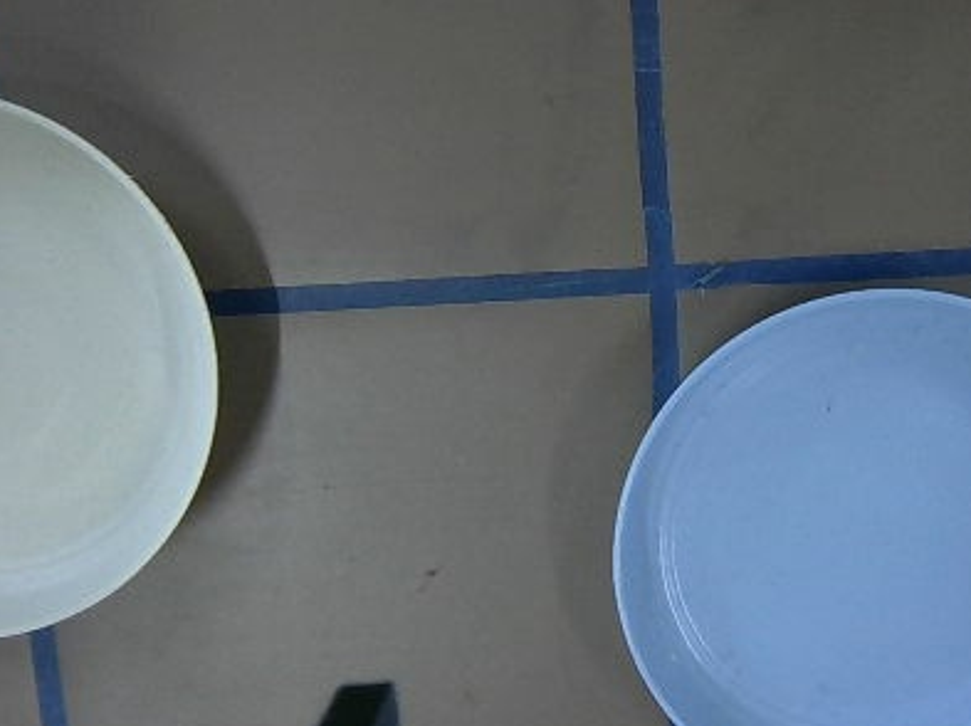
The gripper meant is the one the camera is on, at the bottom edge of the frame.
Is the target, the blue plate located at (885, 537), left or right of where the fingers are?
Hmm, right.
Along the tool's pointing axis, how far past the tip is the blue plate (millimeters)?
Something like 275 mm.
